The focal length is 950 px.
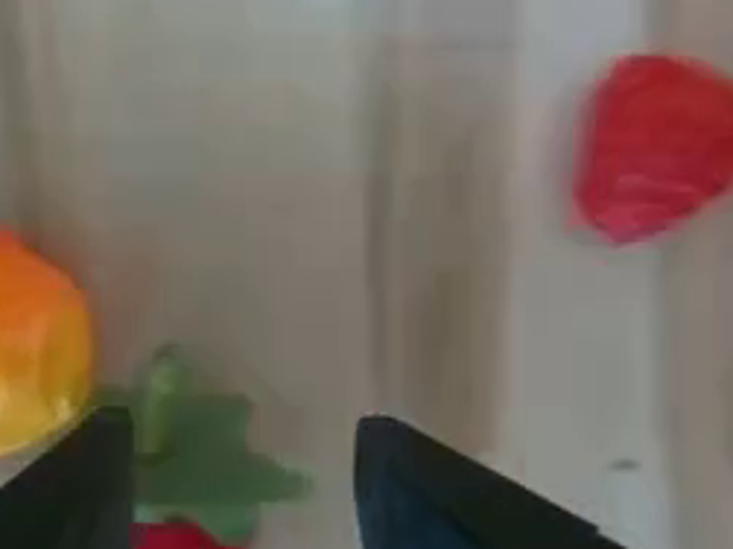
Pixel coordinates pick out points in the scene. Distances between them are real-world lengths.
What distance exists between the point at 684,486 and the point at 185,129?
10.0cm

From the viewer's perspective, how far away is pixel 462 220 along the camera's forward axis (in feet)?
0.515

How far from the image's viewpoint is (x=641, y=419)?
6.49 inches

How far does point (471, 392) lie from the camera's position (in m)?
0.161

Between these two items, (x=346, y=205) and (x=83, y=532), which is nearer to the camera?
(x=83, y=532)

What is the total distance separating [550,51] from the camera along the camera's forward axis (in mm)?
155

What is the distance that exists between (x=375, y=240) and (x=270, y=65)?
33 millimetres

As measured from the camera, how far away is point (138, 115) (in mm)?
149

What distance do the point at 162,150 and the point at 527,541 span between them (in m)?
0.095

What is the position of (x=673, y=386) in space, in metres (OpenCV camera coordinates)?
(0.047, 0.018, 0.165)

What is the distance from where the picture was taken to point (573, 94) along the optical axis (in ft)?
0.512

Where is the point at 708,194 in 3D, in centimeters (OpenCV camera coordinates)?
(4.7, -1.1, 14.8)

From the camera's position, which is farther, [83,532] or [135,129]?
[135,129]

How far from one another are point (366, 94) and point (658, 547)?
89 millimetres

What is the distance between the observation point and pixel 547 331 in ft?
0.529

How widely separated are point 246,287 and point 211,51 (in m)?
0.038

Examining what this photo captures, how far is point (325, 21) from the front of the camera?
15.0cm

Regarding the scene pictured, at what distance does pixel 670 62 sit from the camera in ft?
0.493

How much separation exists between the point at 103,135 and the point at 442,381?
6.8cm

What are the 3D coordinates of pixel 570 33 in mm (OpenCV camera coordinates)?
(30, -37, 155)
